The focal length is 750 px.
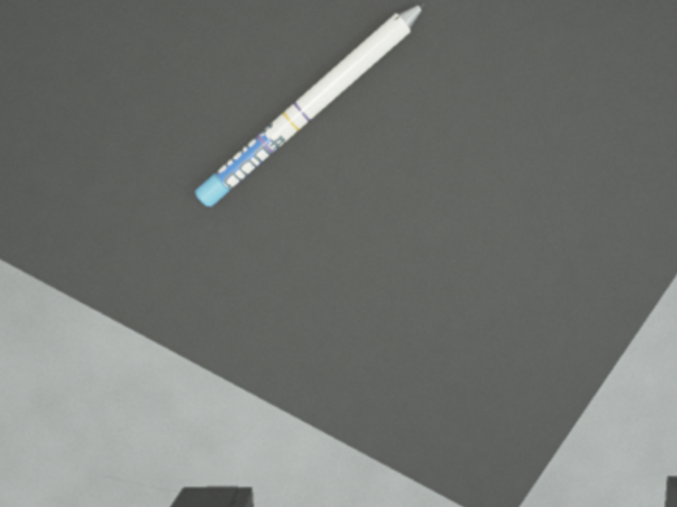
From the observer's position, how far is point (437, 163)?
1.065ft

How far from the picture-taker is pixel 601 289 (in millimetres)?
331

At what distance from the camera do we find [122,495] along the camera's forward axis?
35.4cm

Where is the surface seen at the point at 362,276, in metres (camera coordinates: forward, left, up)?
(0.334, -0.011, -0.011)

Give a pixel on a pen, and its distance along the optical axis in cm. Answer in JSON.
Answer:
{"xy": [308, 105], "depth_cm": 31.4}

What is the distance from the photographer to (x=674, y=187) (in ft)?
1.059

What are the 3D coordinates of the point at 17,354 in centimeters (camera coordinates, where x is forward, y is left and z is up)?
(34.5, 14.2, -4.6)

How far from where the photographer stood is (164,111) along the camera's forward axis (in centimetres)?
32.5

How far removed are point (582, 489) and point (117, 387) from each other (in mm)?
223

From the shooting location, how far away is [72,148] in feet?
1.080

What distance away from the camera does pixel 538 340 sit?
336 mm

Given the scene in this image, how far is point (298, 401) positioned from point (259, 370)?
23mm

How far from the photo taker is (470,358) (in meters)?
0.338
